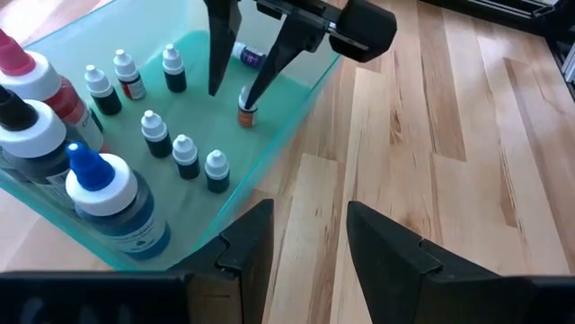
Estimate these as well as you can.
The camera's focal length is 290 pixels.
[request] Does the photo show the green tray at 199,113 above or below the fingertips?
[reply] In the photo, the green tray at 199,113 is above the fingertips.
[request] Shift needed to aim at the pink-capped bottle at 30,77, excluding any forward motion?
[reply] Go 14.7 cm left and 4.7 cm up.
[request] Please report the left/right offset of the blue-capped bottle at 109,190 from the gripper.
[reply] 9.2 cm left, approximately.
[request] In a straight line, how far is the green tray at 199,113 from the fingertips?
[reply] Around 20.7 cm to the green tray at 199,113.
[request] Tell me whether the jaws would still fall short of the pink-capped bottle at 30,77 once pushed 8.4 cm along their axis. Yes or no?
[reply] no
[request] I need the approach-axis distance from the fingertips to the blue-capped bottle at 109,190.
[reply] 2.2 cm from the fingertips.
